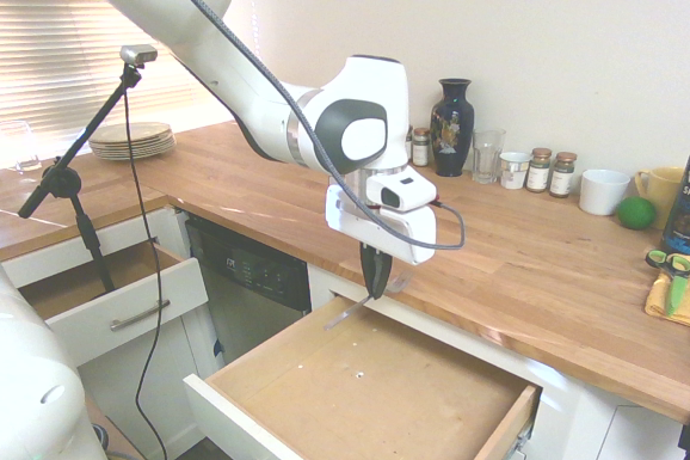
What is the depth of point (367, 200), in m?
0.622
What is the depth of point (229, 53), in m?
0.507
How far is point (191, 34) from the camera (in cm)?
38.9
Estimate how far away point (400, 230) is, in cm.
63.1
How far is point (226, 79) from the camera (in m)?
0.517
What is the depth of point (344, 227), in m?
0.719
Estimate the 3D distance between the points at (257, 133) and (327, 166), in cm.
11.3
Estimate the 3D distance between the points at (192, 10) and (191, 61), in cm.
11.7
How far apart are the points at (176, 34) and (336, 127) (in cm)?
17.6
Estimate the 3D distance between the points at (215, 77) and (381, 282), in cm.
36.2
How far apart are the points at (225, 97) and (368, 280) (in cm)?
33.2
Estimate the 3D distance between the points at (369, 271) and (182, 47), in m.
0.398
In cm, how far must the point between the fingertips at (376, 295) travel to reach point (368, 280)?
3.4
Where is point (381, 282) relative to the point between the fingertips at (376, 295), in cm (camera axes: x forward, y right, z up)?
-2.8, 0.7, 2.1
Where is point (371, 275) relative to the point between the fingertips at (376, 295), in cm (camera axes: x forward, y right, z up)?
-2.6, -0.8, 3.2
